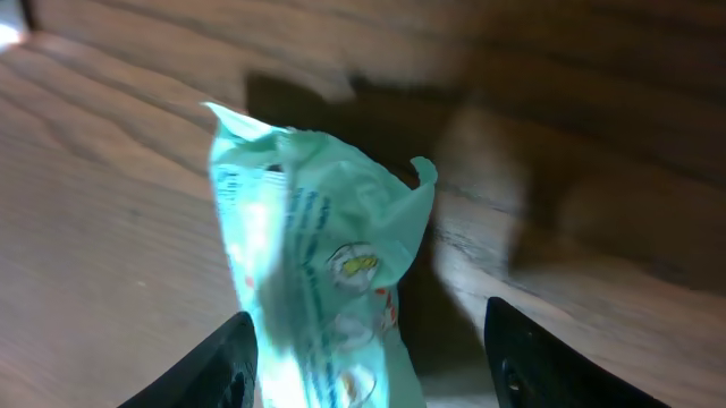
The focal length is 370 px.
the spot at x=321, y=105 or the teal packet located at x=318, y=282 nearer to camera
The teal packet located at x=318, y=282.

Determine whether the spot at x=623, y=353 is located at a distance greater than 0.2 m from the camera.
No.

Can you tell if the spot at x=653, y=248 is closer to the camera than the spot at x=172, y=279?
Yes.

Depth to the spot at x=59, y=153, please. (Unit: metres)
0.159 m.

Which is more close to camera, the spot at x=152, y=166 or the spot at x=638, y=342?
The spot at x=638, y=342.

